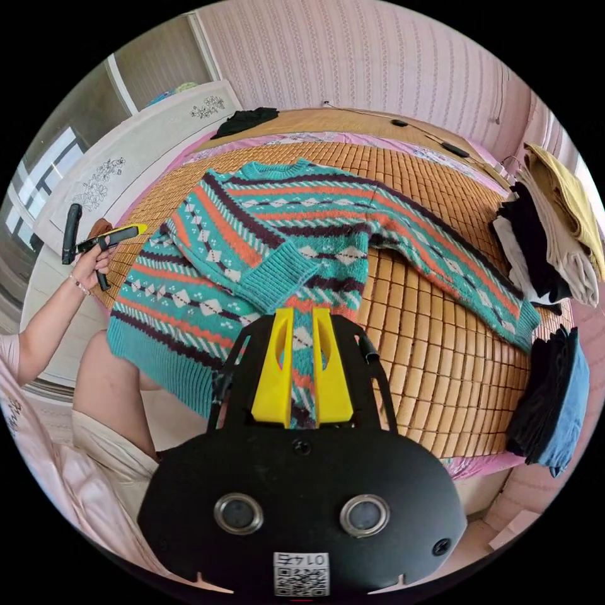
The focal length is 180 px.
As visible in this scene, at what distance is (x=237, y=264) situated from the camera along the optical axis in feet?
1.107

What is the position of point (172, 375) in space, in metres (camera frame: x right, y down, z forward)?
(-0.267, 0.138, 0.292)

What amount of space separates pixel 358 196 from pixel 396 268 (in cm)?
22.5

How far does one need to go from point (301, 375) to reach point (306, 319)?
0.291ft

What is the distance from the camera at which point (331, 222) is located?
1.135ft

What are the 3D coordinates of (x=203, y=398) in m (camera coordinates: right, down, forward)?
(-0.182, 0.166, 0.273)

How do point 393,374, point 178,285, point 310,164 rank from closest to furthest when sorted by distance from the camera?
1. point 393,374
2. point 178,285
3. point 310,164

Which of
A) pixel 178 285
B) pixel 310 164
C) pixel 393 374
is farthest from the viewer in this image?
pixel 310 164

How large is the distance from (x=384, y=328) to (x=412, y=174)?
1.960 feet

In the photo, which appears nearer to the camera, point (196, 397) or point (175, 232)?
point (196, 397)

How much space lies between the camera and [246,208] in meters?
0.422

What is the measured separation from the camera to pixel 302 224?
37.3 cm

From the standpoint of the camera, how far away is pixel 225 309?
312mm

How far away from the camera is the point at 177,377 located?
0.289 metres

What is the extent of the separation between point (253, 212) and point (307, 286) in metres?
0.285

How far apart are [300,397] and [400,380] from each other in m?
0.169

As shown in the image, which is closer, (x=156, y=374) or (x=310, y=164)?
(x=156, y=374)

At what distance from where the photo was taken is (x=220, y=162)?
0.664m

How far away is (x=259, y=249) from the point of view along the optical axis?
34.4cm

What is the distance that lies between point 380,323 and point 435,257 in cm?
19.3

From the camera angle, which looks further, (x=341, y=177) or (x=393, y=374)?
(x=341, y=177)

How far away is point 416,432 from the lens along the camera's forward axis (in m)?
0.221

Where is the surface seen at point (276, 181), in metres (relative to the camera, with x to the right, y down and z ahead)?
(-0.080, -0.399, 0.466)
